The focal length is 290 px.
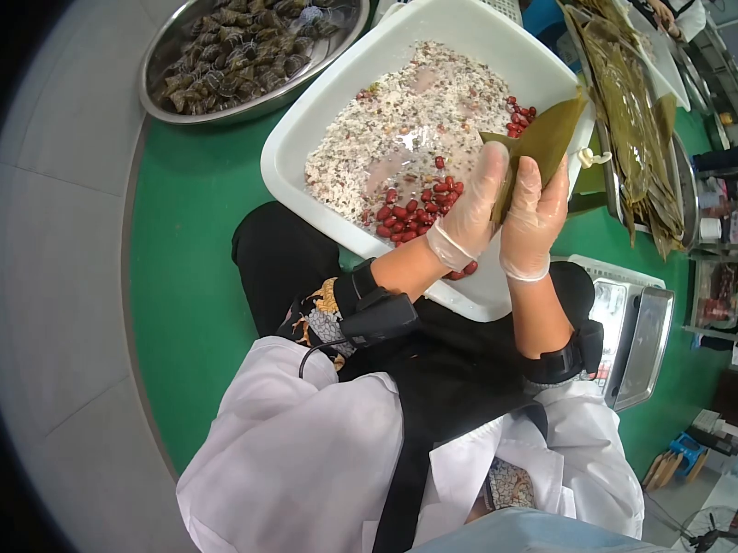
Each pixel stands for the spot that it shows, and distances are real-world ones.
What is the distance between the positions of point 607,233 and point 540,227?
1.117m

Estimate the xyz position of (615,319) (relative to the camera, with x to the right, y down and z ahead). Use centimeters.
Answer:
(57.5, 10.6, 47.6)

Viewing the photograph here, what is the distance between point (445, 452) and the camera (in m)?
0.167

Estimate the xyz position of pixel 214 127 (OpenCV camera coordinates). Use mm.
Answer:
(-516, -463, 720)

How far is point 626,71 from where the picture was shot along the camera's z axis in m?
0.343

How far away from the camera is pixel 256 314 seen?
0.374 metres

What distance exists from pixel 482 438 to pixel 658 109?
0.946 m

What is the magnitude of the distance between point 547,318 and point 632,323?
0.483m

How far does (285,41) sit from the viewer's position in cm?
68.0

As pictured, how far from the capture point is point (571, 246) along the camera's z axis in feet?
3.003

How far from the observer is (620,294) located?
46.4cm

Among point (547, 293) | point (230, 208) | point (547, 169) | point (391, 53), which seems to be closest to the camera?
point (547, 169)

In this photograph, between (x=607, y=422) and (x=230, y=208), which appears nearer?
(x=607, y=422)

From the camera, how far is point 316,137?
1.293ft

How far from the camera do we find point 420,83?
18.63 inches

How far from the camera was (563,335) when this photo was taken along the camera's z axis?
0.866 feet

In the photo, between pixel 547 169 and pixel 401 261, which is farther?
pixel 401 261

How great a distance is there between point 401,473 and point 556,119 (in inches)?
11.68

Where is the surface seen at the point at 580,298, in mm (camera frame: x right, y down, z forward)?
(399, 43, 432)

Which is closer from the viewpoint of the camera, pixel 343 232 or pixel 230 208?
pixel 343 232

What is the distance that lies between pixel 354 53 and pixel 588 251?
118.0cm

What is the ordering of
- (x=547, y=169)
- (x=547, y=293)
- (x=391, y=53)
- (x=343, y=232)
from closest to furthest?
(x=547, y=169), (x=547, y=293), (x=343, y=232), (x=391, y=53)

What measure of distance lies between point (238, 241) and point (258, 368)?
0.183 meters
